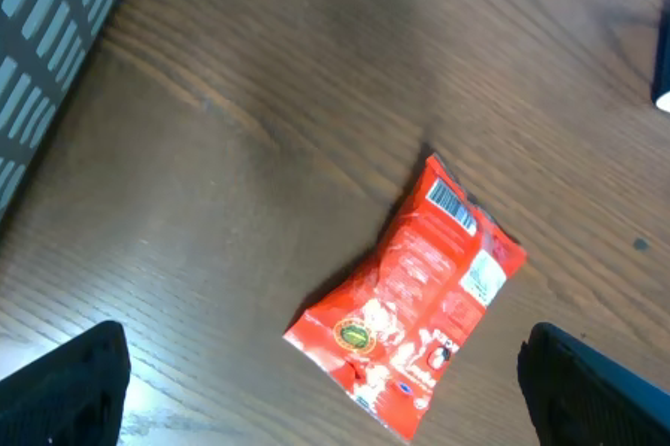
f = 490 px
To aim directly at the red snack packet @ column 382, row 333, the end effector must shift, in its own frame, down.
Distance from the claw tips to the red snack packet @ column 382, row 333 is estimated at 24.5 cm.
